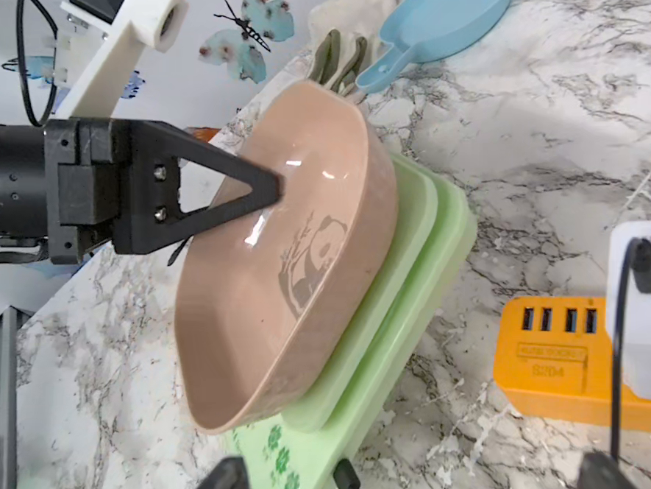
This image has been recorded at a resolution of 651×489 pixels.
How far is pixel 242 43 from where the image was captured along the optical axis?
0.70m

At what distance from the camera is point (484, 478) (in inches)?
9.77

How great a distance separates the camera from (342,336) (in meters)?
0.22

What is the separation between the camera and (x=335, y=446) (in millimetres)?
215

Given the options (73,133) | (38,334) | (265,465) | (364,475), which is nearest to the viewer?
(73,133)

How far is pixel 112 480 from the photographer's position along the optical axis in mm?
412

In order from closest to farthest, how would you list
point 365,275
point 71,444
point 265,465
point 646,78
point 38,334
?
point 365,275
point 265,465
point 646,78
point 71,444
point 38,334

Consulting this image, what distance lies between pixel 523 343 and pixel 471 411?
0.05m

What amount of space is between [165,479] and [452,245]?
28.3 cm

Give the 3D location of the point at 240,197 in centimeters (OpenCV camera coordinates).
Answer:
(-4.5, -2.5, 28.6)

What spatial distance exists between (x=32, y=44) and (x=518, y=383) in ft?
2.08

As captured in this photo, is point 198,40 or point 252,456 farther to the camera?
point 198,40

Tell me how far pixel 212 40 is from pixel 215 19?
0.03 metres

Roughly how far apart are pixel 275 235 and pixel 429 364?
4.64 inches

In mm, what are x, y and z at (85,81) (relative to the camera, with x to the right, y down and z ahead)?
(-112, -74, 251)

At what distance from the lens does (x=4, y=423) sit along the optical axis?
1.803 feet

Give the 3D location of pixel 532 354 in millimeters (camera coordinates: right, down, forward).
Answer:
(103, 50, 234)

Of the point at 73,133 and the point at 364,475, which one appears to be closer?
the point at 73,133

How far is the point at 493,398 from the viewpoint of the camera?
267 millimetres

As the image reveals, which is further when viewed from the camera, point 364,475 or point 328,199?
point 364,475

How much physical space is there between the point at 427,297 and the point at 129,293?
42.6cm

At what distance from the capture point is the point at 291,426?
22.4 cm

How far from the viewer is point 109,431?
448 millimetres
